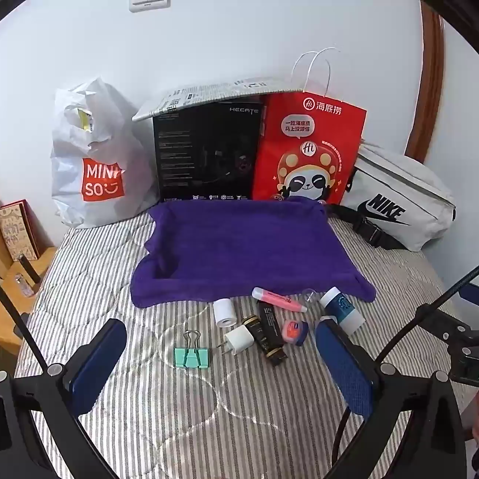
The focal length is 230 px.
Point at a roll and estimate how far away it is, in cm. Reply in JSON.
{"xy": [224, 313], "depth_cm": 29.3}
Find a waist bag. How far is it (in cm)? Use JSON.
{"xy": [402, 199], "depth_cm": 39.2}
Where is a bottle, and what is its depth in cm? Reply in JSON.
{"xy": [342, 308], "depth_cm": 29.1}
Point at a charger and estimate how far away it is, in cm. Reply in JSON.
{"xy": [238, 340], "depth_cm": 26.7}
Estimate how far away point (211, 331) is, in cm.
29.9
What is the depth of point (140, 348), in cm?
27.5
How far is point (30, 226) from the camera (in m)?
0.560
